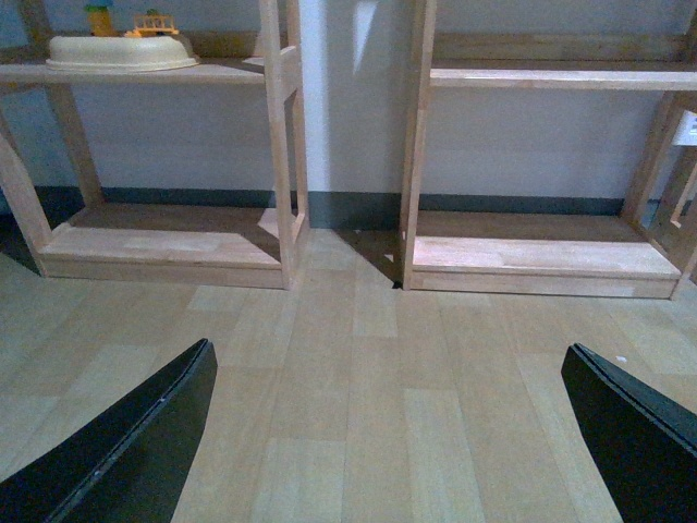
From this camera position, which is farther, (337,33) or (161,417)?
(337,33)

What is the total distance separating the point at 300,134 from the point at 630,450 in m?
1.037

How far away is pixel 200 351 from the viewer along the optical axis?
0.307 ft

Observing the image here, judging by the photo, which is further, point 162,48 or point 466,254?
point 466,254

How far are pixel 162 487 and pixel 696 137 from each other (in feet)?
4.121

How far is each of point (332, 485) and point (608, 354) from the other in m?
0.602

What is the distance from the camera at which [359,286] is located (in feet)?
3.326

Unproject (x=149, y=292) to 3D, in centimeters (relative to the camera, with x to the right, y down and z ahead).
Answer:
(-44.7, 5.6, 97.6)

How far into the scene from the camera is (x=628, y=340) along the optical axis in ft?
2.845

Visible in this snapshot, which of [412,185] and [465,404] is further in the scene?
[412,185]

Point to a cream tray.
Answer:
[118, 52]

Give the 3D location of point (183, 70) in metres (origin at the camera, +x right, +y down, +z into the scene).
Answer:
(-0.308, -0.369, 0.806)

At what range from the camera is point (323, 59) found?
101.3 cm

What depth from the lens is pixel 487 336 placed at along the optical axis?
2.858ft

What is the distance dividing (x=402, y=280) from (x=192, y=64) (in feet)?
2.081

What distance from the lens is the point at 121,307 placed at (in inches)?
36.28

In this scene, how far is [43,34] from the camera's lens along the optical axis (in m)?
0.973

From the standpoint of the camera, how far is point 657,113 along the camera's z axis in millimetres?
1045
